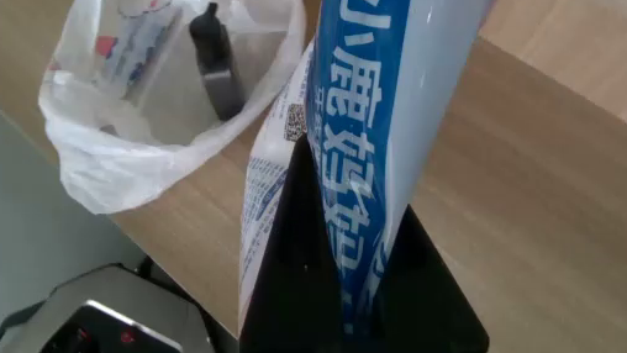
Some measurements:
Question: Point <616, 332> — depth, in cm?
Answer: 44.0 cm

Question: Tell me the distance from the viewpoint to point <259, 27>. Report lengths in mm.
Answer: 464 mm

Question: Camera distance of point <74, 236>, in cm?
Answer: 112.1 cm

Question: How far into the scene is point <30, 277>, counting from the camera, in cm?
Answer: 108.7 cm

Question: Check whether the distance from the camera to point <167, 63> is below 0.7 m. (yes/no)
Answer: yes

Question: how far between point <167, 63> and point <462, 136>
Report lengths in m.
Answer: 0.381 m

